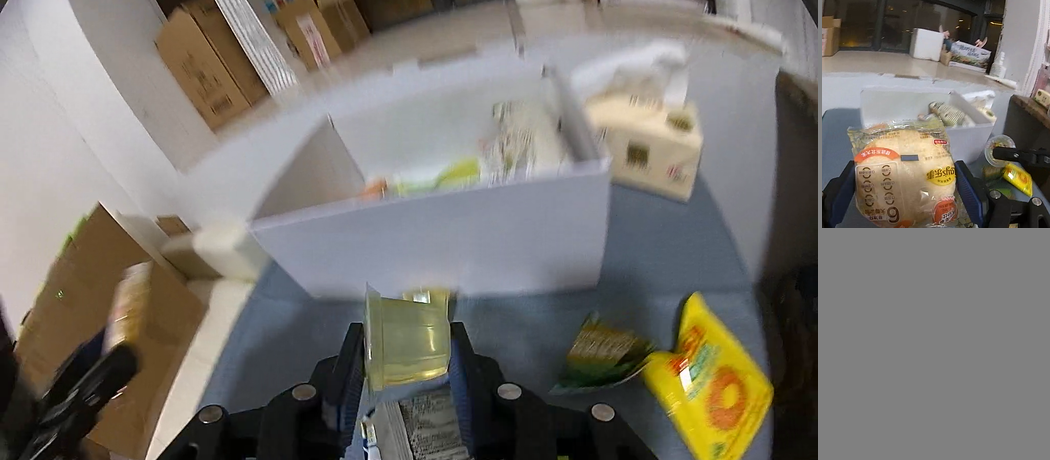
(1) I wonder if the white box at (971, 138) is further away from the camera than pixel (962, 108).
Solution: no
(2) I wonder if pixel (1022, 133) is further away from the camera than pixel (1023, 44).
Solution: yes
(3) I wonder if pixel (847, 197) is further away from the camera than pixel (845, 96).
Solution: no
(4) I wonder if pixel (908, 66) is further away from the camera than pixel (893, 106).
Solution: yes
(5) Length of the straight line joining pixel (893, 106) and the white box at (971, 138)? Tell me briefly.
Solution: It comes to 23.3 centimeters.
